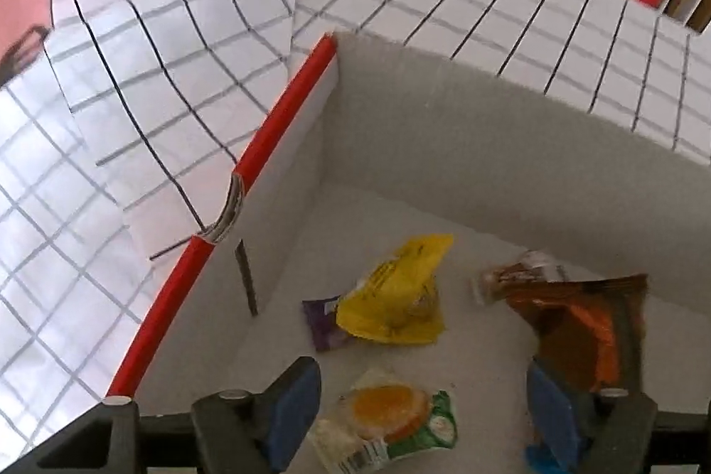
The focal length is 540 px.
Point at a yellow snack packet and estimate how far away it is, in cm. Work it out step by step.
Location: (392, 307)
Endpoints: (387, 342), (397, 250)
Apparent size = √((397 − 387)² + (342 − 250)²) = 93 px
Physical size ≈ 4.5 cm
Depth = focal length × physical size / apparent size = 540 × 4.5 / 93 = 26.1 cm
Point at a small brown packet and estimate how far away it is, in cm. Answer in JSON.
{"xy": [590, 326], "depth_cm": 23.8}
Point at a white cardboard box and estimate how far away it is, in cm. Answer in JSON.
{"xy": [388, 143], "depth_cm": 27.9}
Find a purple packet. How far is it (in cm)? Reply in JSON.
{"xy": [329, 336], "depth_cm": 26.4}
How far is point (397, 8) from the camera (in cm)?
41.6
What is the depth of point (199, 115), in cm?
32.7
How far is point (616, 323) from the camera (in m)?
0.24
